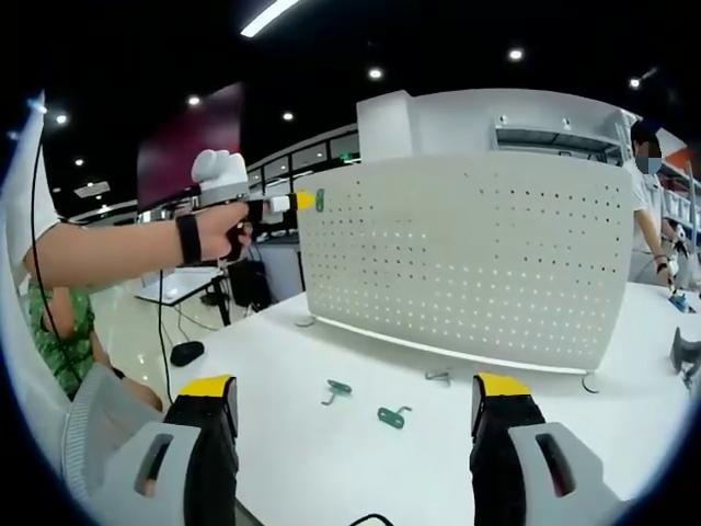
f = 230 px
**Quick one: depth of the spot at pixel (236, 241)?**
28.8cm

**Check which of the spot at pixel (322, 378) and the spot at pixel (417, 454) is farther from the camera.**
the spot at pixel (322, 378)

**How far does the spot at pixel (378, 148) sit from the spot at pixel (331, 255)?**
253.1cm

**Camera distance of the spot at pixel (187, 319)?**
231.2cm

